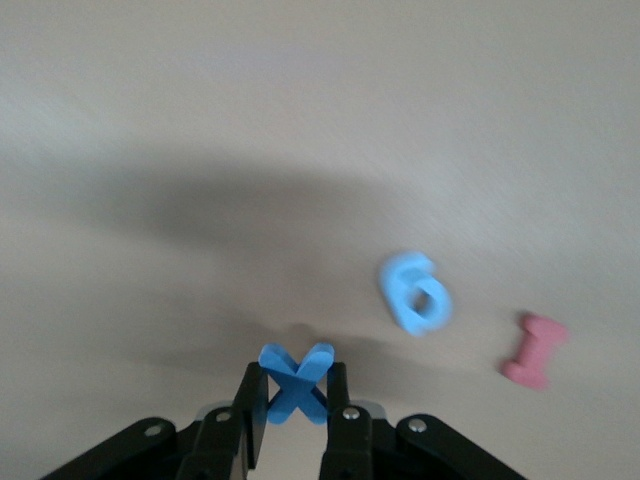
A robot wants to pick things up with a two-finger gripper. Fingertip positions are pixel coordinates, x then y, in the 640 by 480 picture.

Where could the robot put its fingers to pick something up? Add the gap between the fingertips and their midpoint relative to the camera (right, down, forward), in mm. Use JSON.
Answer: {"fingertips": [[506, 409], [555, 284]], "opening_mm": 62, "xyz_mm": [94, 48, 173]}

